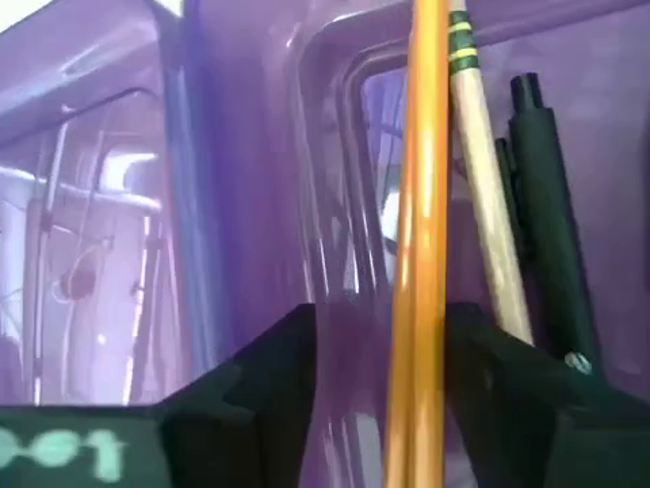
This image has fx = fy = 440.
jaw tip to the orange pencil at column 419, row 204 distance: 33 mm
